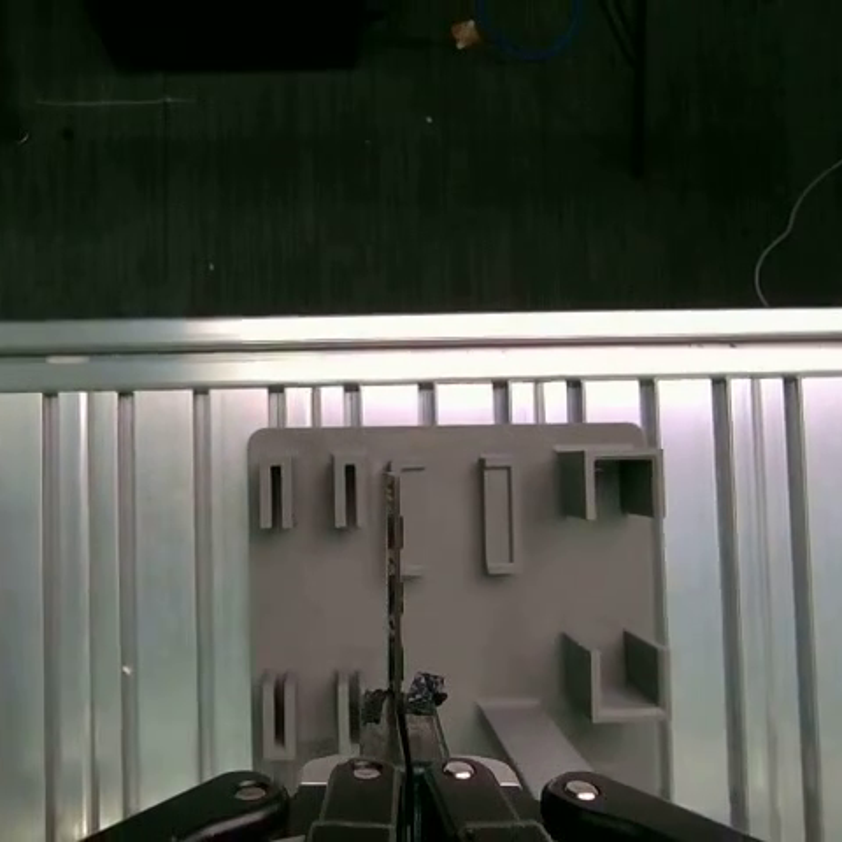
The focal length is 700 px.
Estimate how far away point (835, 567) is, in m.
0.367
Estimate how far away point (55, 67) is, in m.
1.179
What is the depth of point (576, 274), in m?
1.188
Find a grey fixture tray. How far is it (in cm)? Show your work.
Position in the image: (532, 565)
Endpoints: (251, 611), (654, 607)
Apparent size = sqrt((654 - 251)^2 + (611 - 607)^2) = 403 px
Real size: about 20.8 cm
Depth = focal length * real size / apparent size = 700 * 20.8 / 403 = 36.1 cm
